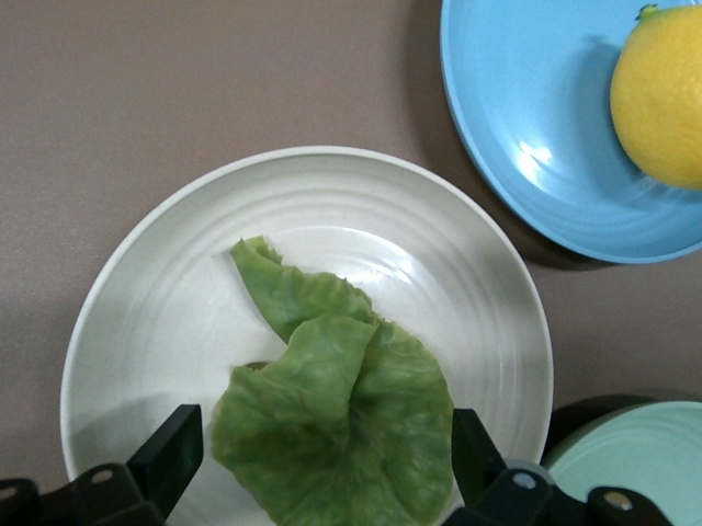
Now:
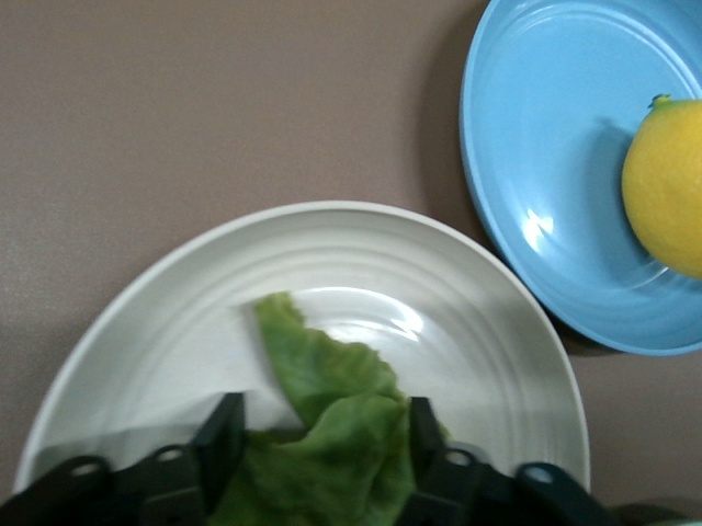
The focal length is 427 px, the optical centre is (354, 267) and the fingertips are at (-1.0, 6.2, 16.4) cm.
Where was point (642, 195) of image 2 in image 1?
[627, 111]
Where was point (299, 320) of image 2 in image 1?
[277, 259]
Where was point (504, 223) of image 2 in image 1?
[490, 152]
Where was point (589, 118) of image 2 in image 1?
[577, 38]
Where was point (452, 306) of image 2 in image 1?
[428, 240]
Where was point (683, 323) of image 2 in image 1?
[675, 232]
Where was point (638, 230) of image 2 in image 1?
[626, 146]
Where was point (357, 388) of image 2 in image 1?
[330, 312]
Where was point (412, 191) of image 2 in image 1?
[403, 129]
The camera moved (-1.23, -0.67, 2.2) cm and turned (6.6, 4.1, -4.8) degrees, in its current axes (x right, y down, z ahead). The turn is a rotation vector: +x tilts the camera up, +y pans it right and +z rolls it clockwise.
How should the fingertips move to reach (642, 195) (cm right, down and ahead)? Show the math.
Same point in image 1: (627, 111)
Lens distortion: small
Corrected for the turn = (627, 111) rotated by (-6.6, -4.1, 4.8) degrees = (587, 190)
Shift in x = 587 - 642 = -55 px
Pixels from centre = 587 - 354 = 233 px
Depth = (focal length * move right - pixels from centre * move ahead) / shift = (427 * (-1.23) - 233 * 2.2) / (-55) = (-525.21 - 512.6) / (-55) = -1037.81 / (-55) = 18.9 cm
Right of the camera ≈ 12.9 cm
Down from the camera ≈ -3.2 cm
Offset = (right, down, depth) - fingertips = (12.9, -3.2, 18.9) - (-1.0, 6.2, 16.4) = (13.9, -9.4, 2.5) cm
Between the fingers? no
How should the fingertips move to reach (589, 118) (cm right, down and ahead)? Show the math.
Same point in image 1: (577, 38)
Lens distortion: small
Corrected for the turn = (577, 38) rotated by (-6.6, -4.1, 4.8) degrees = (544, 121)
Shift in x = 544 - 589 = -45 px
Pixels from centre = 544 - 354 = 190 px
Depth = (focal length * move right - pixels from centre * move ahead) / shift = (427 * (-1.23) - 190 * 2.2) / (-45) = (-525.21 - 418) / (-45) = -943.21 / (-45) = 21.0 cm
Right of the camera ≈ 11.7 cm
Down from the camera ≈ -7.4 cm
Offset = (right, down, depth) - fingertips = (11.7, -7.4, 21.0) - (-1.0, 6.2, 16.4) = (12.7, -13.6, 4.6) cm
Between the fingers? no
